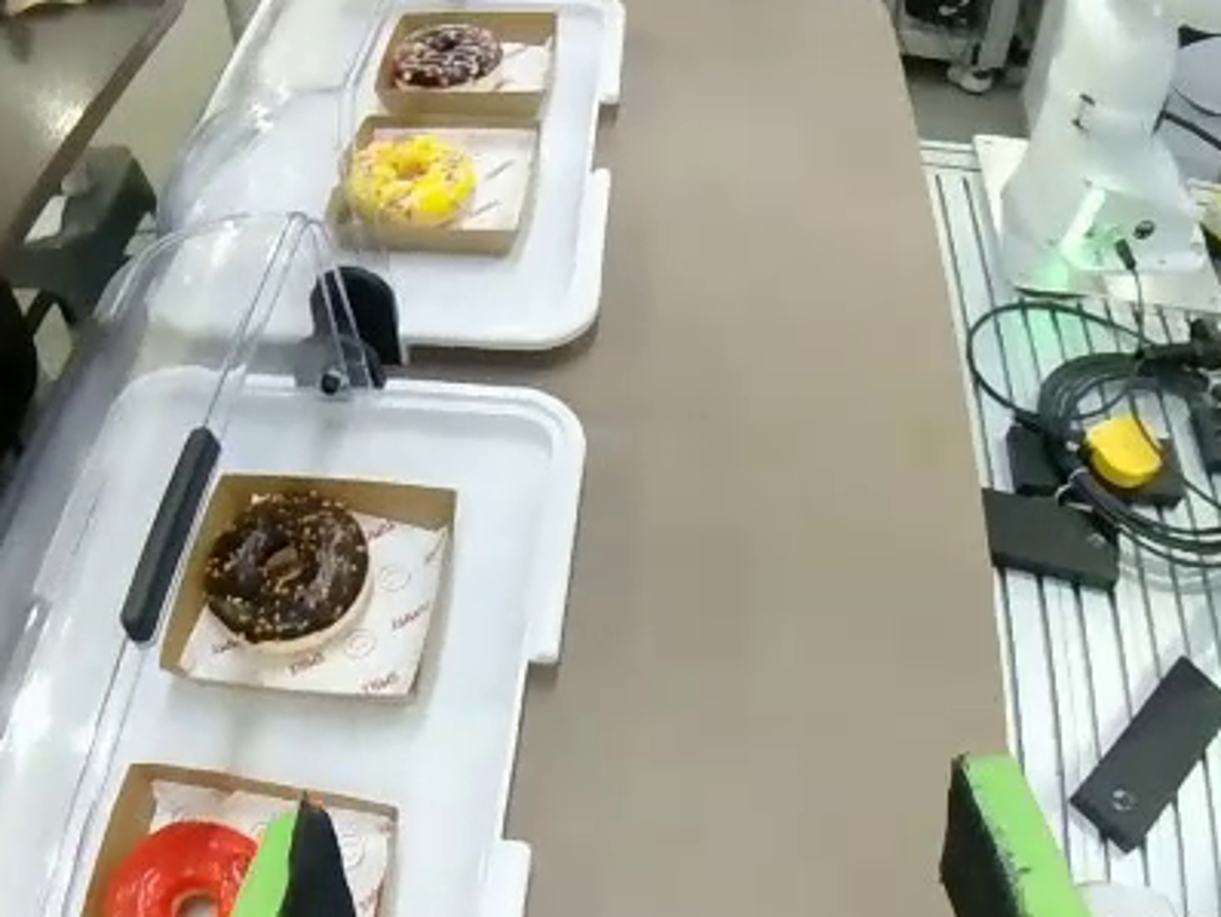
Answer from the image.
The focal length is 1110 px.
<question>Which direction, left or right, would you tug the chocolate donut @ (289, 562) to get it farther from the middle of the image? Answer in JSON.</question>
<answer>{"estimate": "left"}</answer>
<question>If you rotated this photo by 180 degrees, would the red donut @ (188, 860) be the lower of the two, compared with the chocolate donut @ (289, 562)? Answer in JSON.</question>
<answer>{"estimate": "no"}</answer>
